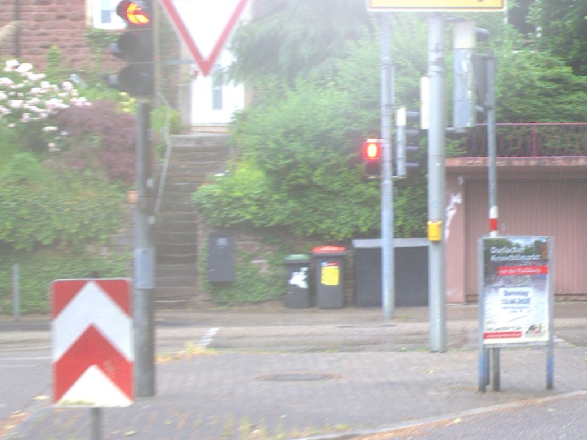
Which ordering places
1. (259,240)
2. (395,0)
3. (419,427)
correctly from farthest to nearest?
(259,240) > (395,0) > (419,427)

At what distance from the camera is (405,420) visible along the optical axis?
1336 centimetres

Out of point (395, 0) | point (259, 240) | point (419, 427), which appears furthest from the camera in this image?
point (259, 240)

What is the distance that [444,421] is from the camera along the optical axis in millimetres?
13529

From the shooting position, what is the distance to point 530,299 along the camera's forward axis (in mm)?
15754

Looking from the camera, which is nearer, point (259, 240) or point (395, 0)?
point (395, 0)

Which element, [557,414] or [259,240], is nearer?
[557,414]

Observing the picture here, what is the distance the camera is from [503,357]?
16.2m

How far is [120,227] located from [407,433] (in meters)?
21.1

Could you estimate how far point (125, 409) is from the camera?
46.0 ft

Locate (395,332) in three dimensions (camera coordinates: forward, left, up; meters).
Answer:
(11.67, -0.61, -0.67)

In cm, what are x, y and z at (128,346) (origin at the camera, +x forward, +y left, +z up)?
(1160, 98, -75)

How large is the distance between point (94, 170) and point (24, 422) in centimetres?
2044

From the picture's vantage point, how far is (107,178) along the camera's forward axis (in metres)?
34.2

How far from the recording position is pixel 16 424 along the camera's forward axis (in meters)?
13.8

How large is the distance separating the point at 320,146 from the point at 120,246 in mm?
3862

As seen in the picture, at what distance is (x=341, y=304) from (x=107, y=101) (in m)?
23.8

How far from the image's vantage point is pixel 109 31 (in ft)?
136

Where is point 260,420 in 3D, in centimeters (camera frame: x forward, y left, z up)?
(1276, 22, -131)

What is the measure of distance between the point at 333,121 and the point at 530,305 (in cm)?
1820

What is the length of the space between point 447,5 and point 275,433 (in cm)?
828

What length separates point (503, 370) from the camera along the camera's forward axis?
52.8 ft
